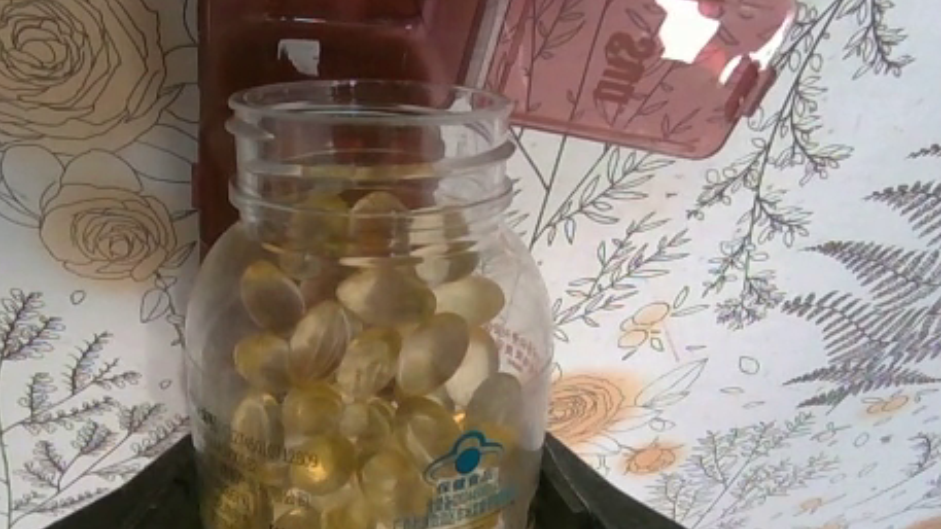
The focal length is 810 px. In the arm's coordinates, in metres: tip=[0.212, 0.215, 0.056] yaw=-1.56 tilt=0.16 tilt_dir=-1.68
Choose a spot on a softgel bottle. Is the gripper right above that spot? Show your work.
Softgel bottle: at (371, 332)
Where the gripper would land: (372, 436)
Error right in the image ≈ -0.002 m
Error up in the image ≈ 0.051 m
Image right, in the arm's axes = (cos(yaw), sin(yaw)) = (cos(-1.56), sin(-1.56)) = (0.011, -1.000)
Image up, in the arm's axes = (-sin(yaw), cos(yaw)) = (1.000, 0.011)
Move = error right × image right + error up × image up = -0.002 × (0.011, -1.000) + 0.051 × (1.000, 0.011) = (0.051, 0.003) m
Target = tip + move = (0.212, 0.215) + (0.051, 0.003) = (0.263, 0.218) m
Distance to move = √(0.051² + 0.003²) = 0.051 m
Lined up (within 0.02 m)? 0.051 ≥ 0.02, so no
